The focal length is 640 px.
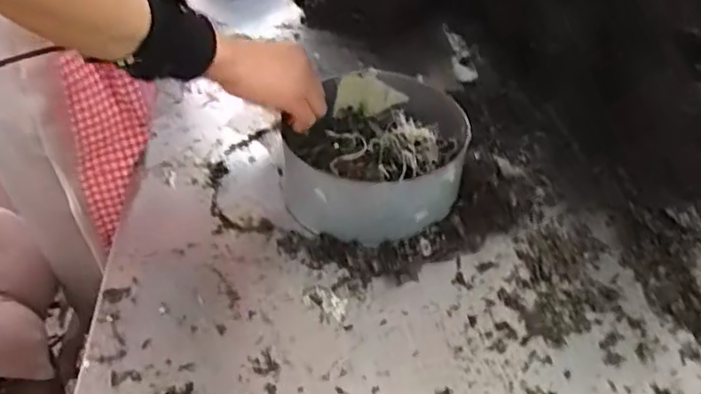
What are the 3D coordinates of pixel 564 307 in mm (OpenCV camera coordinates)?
(194, 100, 577)

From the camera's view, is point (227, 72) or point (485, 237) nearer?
point (227, 72)

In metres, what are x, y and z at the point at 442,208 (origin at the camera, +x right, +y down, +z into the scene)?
(0.090, 0.012, 0.621)

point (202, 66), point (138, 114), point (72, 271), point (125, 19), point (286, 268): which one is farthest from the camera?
point (72, 271)

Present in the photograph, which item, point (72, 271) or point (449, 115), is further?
point (72, 271)

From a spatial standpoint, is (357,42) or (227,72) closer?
(227,72)

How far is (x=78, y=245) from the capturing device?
0.854m

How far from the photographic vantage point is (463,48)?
0.923 meters

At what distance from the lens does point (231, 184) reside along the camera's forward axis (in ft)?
2.259

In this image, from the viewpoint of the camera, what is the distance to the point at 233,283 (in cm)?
58.8

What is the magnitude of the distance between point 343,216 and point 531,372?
0.221 meters

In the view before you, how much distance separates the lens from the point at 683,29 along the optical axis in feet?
2.014

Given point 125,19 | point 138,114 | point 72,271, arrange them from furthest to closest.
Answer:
point 72,271 → point 138,114 → point 125,19

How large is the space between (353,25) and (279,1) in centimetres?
16.4

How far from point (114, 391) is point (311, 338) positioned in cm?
16.2

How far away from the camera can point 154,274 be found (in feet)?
1.949

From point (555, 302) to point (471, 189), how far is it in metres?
0.146

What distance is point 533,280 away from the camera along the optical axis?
600mm

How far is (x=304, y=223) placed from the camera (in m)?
0.635

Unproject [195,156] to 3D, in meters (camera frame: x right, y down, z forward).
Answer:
(-0.175, -0.046, 0.717)

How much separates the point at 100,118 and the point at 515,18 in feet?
1.808

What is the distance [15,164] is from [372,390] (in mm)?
507

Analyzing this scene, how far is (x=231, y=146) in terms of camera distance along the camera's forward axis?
73.7cm
